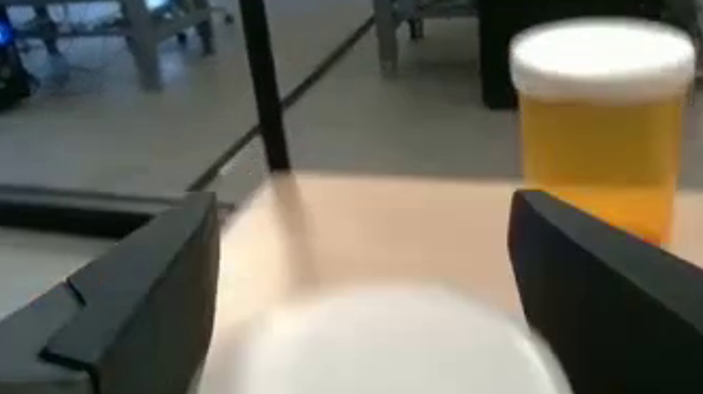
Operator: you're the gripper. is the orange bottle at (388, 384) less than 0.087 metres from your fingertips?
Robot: yes
